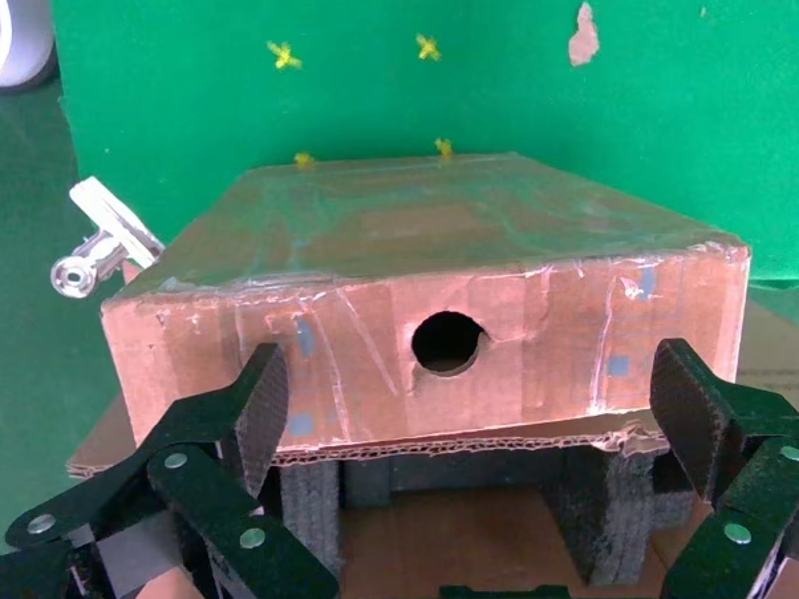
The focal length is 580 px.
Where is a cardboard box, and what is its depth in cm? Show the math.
Position in the image: (467, 288)
Endpoints: (104, 326), (746, 273)
Size in pixels = √((746 − 104)² + (326 − 273)²) = 644 px
Real size ≈ 16.7 cm
Depth = focal length × real size / size in pixels = 580 × 16.7 / 644 = 15.0 cm
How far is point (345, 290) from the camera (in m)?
0.14
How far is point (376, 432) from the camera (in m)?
0.17
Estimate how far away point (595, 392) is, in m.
0.17
